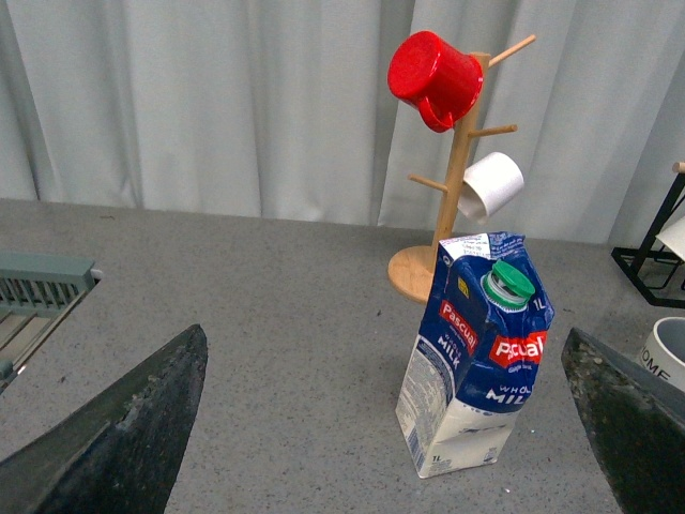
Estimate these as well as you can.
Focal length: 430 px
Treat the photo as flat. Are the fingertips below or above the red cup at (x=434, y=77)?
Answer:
below
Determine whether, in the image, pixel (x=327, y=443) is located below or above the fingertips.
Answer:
below
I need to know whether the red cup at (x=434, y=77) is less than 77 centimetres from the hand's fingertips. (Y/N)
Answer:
Y
